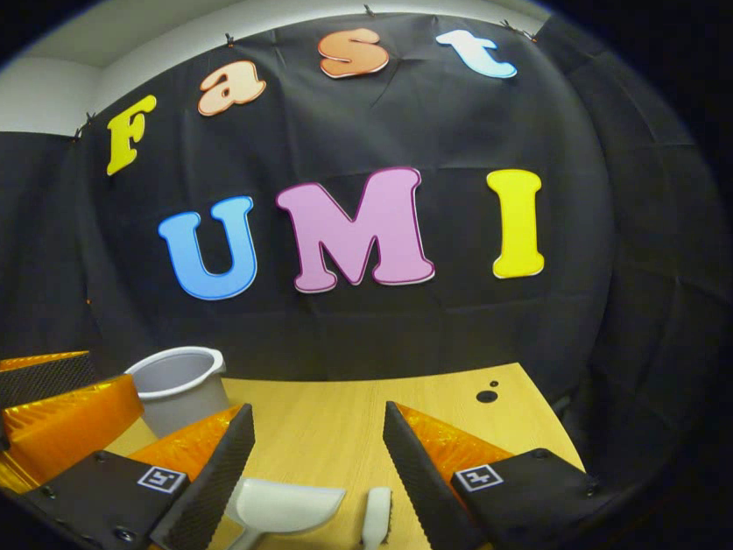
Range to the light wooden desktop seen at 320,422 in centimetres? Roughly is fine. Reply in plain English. Approximately 45cm.
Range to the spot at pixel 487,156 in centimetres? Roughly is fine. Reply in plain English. Approximately 51cm.
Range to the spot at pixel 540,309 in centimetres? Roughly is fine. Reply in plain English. Approximately 58cm.
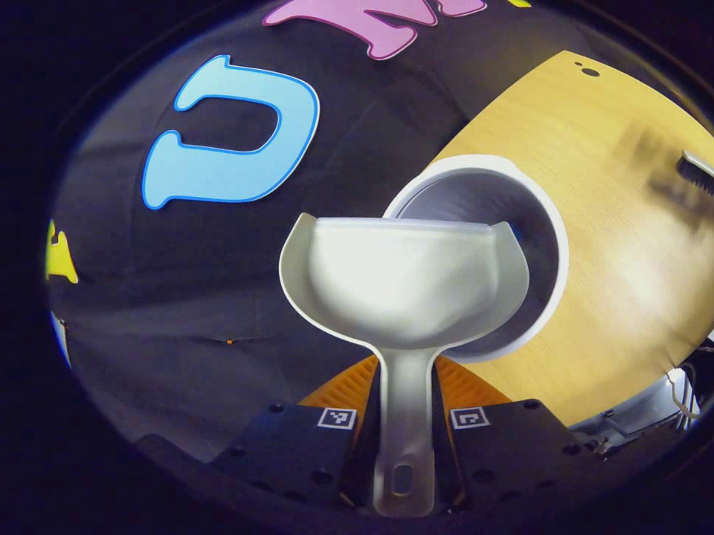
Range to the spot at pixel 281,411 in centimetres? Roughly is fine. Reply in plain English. Approximately 7cm.
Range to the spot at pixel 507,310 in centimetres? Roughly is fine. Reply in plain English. Approximately 12cm.
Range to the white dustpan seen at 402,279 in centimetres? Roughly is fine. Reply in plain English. Approximately 15cm.
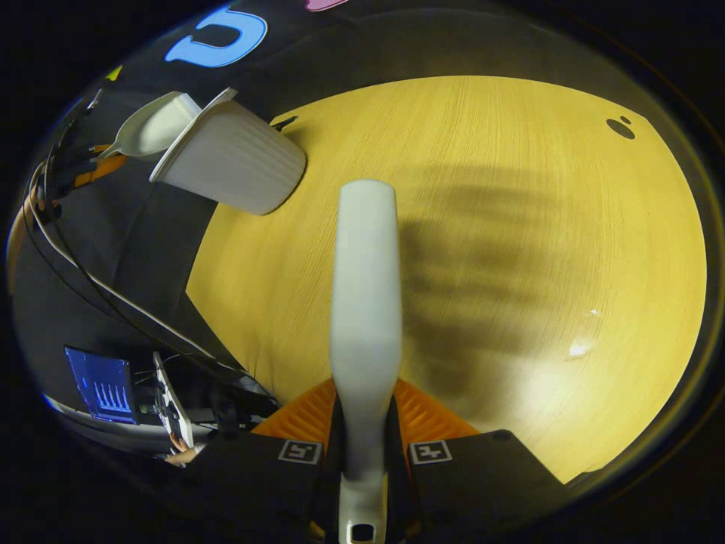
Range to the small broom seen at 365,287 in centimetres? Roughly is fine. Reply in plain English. Approximately 10cm.
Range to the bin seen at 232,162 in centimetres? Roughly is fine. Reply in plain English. Approximately 31cm.
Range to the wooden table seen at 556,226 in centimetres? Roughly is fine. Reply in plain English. Approximately 18cm.
